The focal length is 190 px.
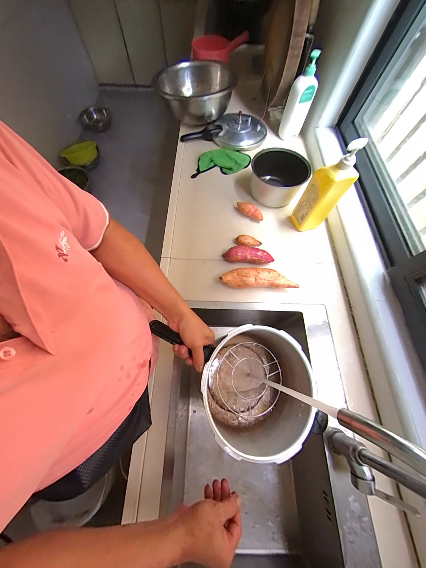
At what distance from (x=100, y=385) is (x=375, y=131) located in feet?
4.30

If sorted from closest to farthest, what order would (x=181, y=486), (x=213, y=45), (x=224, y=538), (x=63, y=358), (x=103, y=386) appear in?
(x=63, y=358) → (x=103, y=386) → (x=224, y=538) → (x=181, y=486) → (x=213, y=45)

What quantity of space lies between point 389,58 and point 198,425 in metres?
1.34

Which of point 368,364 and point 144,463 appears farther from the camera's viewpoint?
point 368,364

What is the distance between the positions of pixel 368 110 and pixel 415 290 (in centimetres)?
74.2

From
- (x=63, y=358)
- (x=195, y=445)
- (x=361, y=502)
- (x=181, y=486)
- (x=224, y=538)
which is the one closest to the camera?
(x=63, y=358)

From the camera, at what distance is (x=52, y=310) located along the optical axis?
7.68 inches

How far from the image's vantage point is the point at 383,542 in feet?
1.31

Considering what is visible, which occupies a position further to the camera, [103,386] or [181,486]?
[181,486]

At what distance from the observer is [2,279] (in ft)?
0.46

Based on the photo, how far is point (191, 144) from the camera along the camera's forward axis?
877 mm

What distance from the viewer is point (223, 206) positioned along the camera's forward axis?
767 mm

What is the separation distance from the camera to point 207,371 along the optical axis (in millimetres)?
404

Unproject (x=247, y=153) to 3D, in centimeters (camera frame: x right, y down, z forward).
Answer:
(15.2, -58.5, 86.6)

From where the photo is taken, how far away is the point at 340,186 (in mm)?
548

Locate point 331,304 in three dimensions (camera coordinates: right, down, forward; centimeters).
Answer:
(36.3, 6.1, 60.0)

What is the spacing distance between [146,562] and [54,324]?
36.0cm

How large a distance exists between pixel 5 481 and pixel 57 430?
43mm

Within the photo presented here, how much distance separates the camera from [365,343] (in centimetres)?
54.5

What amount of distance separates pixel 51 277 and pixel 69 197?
146 millimetres

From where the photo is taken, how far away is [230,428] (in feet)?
1.60

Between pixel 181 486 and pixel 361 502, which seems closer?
pixel 361 502

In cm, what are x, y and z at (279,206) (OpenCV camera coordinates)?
(24.7, -29.1, 72.2)
